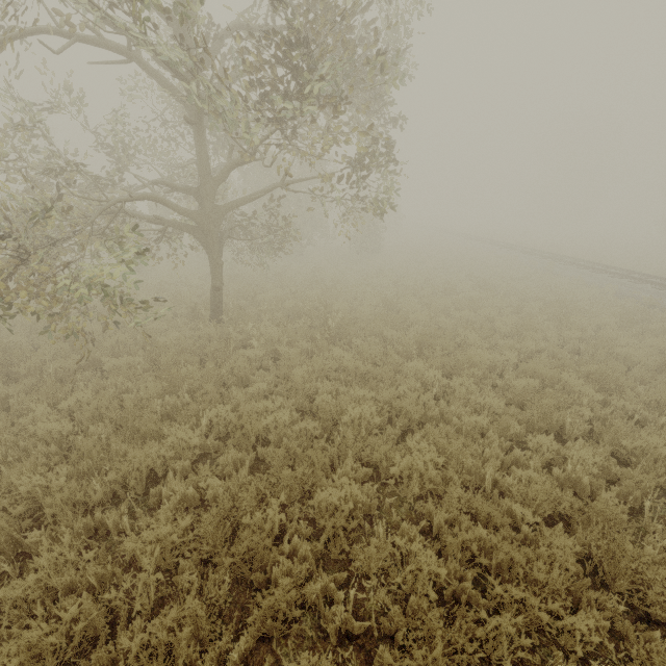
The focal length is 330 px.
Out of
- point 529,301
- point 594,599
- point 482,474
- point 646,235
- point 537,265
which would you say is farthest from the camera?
point 646,235

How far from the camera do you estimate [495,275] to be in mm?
18344

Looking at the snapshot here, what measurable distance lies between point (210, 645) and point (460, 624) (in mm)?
2392

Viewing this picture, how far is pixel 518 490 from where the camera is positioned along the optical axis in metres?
4.58

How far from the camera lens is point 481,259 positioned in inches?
927

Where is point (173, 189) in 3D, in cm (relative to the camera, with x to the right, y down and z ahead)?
(-460, -412, 959)

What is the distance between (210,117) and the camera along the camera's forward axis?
586 cm

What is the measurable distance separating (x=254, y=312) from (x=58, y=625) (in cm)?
915

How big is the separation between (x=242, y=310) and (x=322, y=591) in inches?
316

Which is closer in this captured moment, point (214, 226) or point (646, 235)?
point (214, 226)

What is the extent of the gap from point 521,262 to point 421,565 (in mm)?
23262

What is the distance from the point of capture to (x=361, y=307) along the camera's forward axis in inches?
471

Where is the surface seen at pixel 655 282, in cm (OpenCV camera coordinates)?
(1520, -238, 1571)

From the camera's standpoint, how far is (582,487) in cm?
490

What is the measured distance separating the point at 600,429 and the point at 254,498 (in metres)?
5.90

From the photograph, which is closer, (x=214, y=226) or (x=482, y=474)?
(x=482, y=474)

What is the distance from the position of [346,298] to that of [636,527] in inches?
404

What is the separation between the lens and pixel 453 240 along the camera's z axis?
1344 inches

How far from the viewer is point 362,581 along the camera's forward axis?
3711mm

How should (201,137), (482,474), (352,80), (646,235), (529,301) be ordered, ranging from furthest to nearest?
(646,235), (529,301), (201,137), (352,80), (482,474)

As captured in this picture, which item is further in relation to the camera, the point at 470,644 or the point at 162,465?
the point at 162,465

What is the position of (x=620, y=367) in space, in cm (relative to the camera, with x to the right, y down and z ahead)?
(686, 83, 794)
